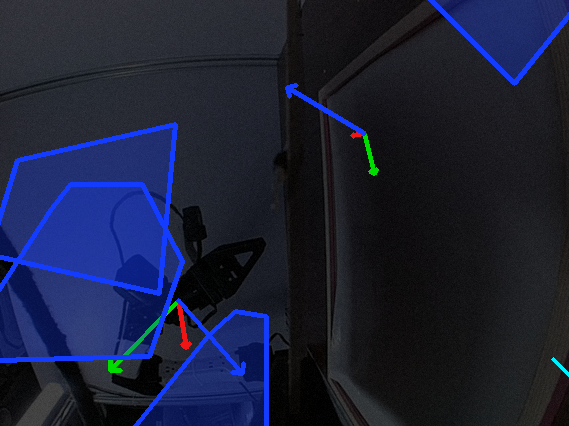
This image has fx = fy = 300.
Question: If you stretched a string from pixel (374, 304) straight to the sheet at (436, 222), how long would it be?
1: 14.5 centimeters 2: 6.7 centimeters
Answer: 1

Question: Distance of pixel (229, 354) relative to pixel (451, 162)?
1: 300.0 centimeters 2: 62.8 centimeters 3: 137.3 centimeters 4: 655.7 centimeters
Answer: 2

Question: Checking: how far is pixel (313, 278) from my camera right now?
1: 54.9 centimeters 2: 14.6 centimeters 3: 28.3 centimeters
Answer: 1

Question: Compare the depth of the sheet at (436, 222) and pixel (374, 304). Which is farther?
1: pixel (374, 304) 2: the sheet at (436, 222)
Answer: 1

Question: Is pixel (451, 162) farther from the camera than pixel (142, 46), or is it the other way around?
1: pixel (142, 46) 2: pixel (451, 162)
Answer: 1

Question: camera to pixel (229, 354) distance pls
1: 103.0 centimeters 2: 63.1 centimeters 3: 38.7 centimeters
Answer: 2

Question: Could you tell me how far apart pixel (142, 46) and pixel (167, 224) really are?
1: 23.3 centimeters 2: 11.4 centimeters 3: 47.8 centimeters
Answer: 3

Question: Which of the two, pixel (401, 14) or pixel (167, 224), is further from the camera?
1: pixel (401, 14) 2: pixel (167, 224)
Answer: 2

